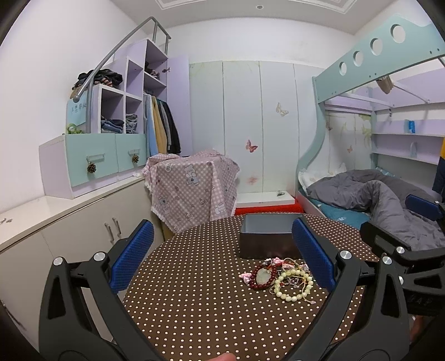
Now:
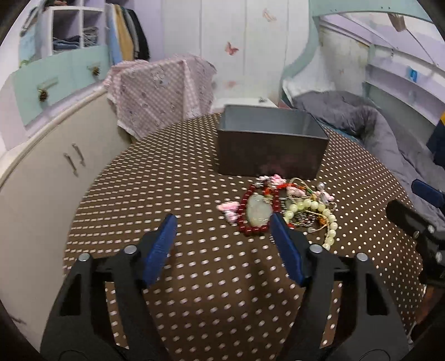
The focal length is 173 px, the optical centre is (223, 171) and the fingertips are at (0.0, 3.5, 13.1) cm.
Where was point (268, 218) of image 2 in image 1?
[268, 280]
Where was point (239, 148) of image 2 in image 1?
[254, 243]
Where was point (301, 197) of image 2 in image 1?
[290, 269]
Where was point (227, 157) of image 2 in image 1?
[245, 247]
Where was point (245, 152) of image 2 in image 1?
[257, 245]
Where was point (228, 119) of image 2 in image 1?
[247, 225]
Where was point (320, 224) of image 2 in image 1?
[301, 282]
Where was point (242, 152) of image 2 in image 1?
[256, 245]
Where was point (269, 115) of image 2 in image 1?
[274, 219]
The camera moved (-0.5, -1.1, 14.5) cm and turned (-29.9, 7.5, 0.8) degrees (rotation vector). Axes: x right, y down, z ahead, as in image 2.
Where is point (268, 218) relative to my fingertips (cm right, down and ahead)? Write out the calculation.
Match in image 1: (268, 280)
Lens distortion: too large to triangulate
Depth ≈ 16.6 cm
Right of the camera ≈ 4.5 cm
Down from the camera ≈ 4.7 cm
Offset = (right, down, depth) - fingertips = (4.5, 4.7, 16.6) - (0.0, 3.5, 13.1) = (4.5, 1.2, 3.5) cm
Is that point where the fingertips would close? no
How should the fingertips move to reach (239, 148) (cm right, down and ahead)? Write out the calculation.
Match in image 1: (254, 243)
Lens distortion: too large to triangulate
Depth ≈ 20.0 cm
Right of the camera = (x - centre x) · depth / focal length = (239 - 223) · 20.0 / 173 = 1.8 cm
Down from the camera = (y - centre y) · depth / focal length = (148 - 171) · 20.0 / 173 = -2.7 cm
Offset = (right, down, depth) - fingertips = (1.8, -2.7, 20.0) - (0.0, 3.5, 13.1) = (1.8, -6.2, 6.9) cm
Is that point where the fingertips would close? no
